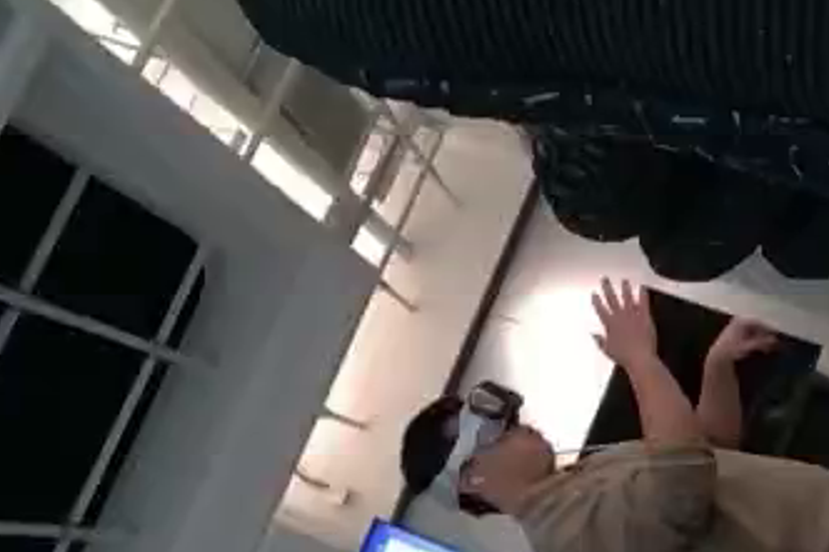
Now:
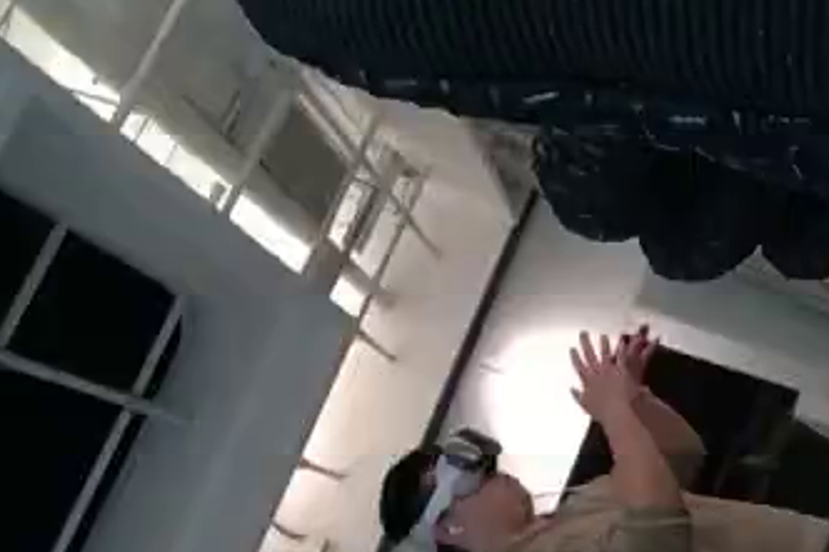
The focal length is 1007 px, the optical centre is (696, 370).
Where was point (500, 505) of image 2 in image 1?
[522, 455]
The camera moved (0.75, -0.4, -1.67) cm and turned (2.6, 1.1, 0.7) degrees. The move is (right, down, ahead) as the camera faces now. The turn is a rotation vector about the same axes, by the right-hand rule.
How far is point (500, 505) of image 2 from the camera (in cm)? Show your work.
Match in image 1: (522, 455)
Lens distortion: small
Corrected for the turn = (522, 455) rotated by (-2.6, -1.1, -0.7) degrees = (502, 504)
Shift in x = 502 − 500 = 2 px, too small to triangulate
Estimated depth ≈ 154.3 cm
